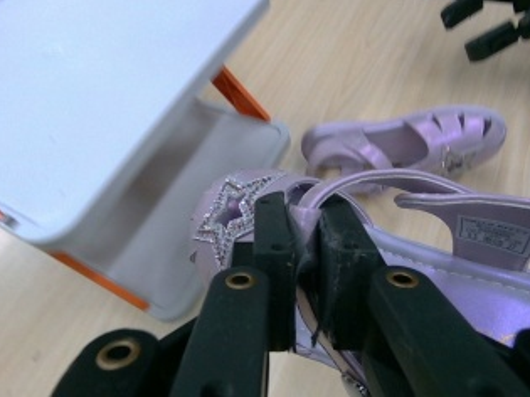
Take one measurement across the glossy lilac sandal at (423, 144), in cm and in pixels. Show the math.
Physical span: about 16.7 cm
Opposite edges: (308, 161), (505, 133)
Span in pixels = sqrt((505 - 308)^2 + (161 - 133)^2) = 199 px
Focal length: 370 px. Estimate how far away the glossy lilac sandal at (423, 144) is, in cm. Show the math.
Distance = focal length * physical span / span in pixels = 370 * 16.7 / 199 = 31.1 cm
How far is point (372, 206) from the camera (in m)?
0.356
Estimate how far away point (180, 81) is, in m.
0.239
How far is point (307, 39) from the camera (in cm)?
49.4
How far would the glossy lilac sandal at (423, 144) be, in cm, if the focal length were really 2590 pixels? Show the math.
Distance = focal length * physical span / span in pixels = 2590 * 16.7 / 199 = 217.4 cm
